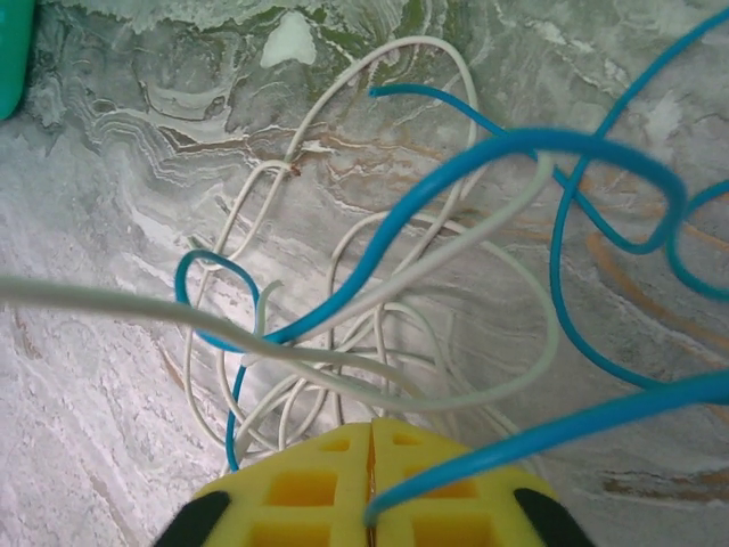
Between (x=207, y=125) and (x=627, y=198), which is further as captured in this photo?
(x=207, y=125)

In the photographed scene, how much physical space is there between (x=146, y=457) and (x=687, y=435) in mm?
154

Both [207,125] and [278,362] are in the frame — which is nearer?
[278,362]

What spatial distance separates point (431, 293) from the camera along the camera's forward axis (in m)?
0.108

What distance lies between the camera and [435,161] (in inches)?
4.36

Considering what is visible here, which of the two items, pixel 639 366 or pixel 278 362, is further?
pixel 278 362

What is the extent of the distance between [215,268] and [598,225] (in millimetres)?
109

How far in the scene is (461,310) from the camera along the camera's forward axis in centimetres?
10.4

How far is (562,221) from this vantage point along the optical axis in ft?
0.314

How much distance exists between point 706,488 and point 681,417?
1.3 cm

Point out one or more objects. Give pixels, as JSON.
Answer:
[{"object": "blue cable", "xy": [592, 419]}, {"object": "blue strands", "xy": [455, 171]}]

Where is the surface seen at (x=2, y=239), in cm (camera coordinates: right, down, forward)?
(-17.2, -1.6, 20.9)

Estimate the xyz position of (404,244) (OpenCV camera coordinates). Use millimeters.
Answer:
(10, -7, 112)

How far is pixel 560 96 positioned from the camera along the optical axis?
9.8cm

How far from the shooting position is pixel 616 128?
92 mm

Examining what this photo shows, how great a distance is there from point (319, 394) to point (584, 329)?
0.068m

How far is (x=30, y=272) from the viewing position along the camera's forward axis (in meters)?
0.195

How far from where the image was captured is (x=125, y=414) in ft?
0.513
